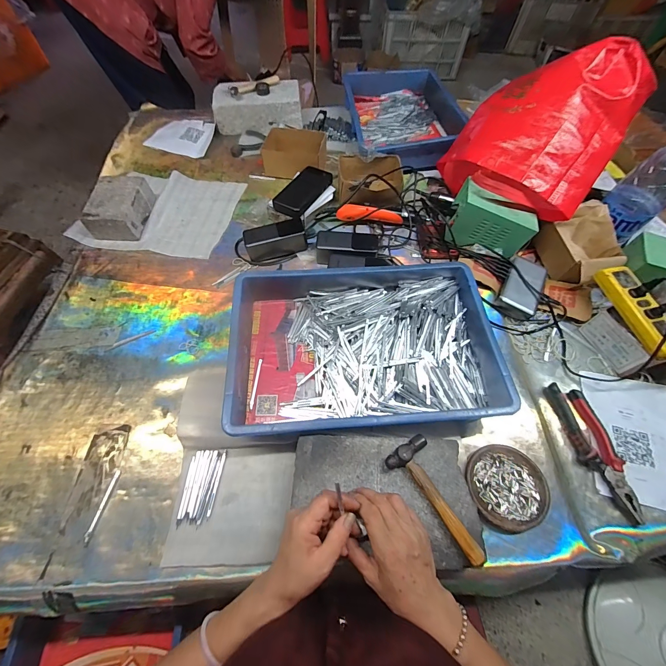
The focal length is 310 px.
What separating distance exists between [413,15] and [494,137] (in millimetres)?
1797

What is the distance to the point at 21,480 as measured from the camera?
456mm

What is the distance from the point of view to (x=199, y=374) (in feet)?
1.757

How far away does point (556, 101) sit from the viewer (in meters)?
0.581

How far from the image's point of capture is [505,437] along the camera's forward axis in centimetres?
51.1

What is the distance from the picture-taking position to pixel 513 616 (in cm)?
79.0

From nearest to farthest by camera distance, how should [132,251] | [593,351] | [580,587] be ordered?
[593,351] < [132,251] < [580,587]

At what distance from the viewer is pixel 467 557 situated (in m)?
0.373

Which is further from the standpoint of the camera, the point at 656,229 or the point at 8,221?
the point at 8,221

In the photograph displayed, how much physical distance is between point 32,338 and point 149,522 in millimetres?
409

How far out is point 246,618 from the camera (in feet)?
1.058

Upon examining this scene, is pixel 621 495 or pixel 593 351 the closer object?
pixel 621 495

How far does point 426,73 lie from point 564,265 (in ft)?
2.485

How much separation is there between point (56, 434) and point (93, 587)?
230mm

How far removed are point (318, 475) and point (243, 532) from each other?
136mm

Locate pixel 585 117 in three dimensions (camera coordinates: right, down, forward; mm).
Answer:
(472, -403, 580)

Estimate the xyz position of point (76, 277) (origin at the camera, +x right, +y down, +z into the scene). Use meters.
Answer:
(-0.528, -0.114, 0.640)

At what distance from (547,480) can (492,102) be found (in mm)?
722

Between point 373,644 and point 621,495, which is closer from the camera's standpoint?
point 373,644

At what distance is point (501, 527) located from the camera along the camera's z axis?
0.431 metres

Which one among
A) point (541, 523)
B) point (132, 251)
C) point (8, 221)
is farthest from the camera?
point (8, 221)

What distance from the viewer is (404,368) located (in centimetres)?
51.6

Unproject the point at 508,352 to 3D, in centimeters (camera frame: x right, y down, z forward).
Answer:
(32.4, 3.6, 57.3)
